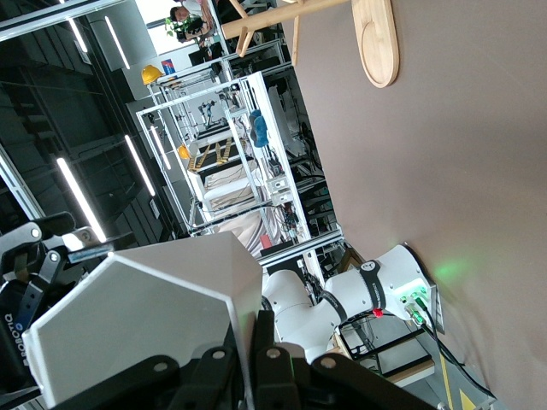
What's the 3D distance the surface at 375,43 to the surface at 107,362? 69.9 cm
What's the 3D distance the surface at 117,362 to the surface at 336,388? 13.6 cm
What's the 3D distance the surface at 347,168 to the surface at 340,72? 35.8 cm
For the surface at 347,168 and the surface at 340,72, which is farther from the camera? the surface at 347,168
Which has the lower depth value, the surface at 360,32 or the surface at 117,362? the surface at 117,362
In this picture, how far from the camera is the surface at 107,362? 17.3 cm
